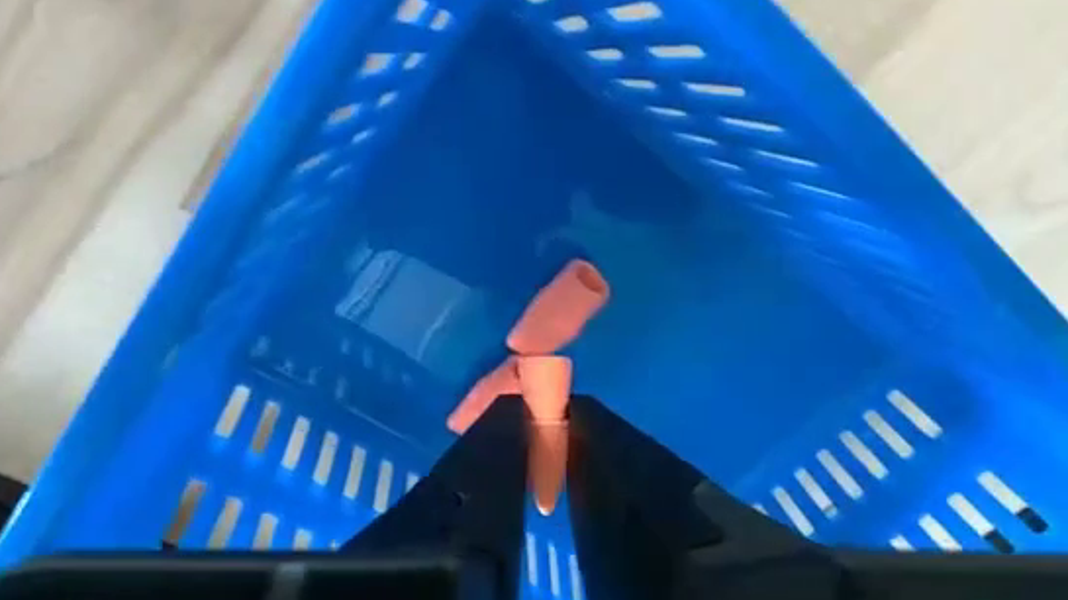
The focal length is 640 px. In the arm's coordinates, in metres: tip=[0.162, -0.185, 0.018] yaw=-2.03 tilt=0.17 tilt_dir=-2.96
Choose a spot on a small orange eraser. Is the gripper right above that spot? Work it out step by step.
Small orange eraser: at (543, 430)
Spot straight below the gripper: (530, 344)
Gap right in the image ≈ -0.003 m
Gap up in the image ≈ 0.006 m, after correcting for the viewing angle (in raw pixels, the point is below the landing spot)
Image right, in the arm's axes = (cos(yaw), sin(yaw)) = (cos(-2.03), sin(-2.03)) = (-0.443, -0.896)
Image up, in the arm's axes = (-sin(yaw), cos(yaw)) = (0.896, -0.443)
Move = gap right × image right + gap up × image up = -0.003 × (-0.443, -0.896) + 0.006 × (0.896, -0.443) = (0.007, 0.000) m
New position = tip + move = (0.162, -0.185) + (0.007, 0.000) = (0.169, -0.185) m
Length of the move = √(0.007² + 0.000²) = 0.007 m
Lined up (within 0.02 m)? 0.007 < 0.02, so yes
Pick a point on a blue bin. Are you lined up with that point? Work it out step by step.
Blue bin: at (451, 193)
Spot straight below the gripper: (530, 344)
Gap right in the image ≈ -0.015 m
Gap up in the image ≈ 0.033 m
Image right, in the arm's axes = (cos(yaw), sin(yaw)) = (cos(-2.03), sin(-2.03)) = (-0.443, -0.896)
Image up, in the arm's axes = (-sin(yaw), cos(yaw)) = (0.896, -0.443)
Move = gap right × image right + gap up × image up = -0.015 × (-0.443, -0.896) + 0.033 × (0.896, -0.443) = (0.036, -0.001) m
New position = tip + move = (0.162, -0.185) + (0.036, -0.001) = (0.198, -0.186) m
Length of the move = √(0.036² + (-0.001)²) = 0.036 m
Lined up (within 0.02 m)? 0.036 ≥ 0.02, so no
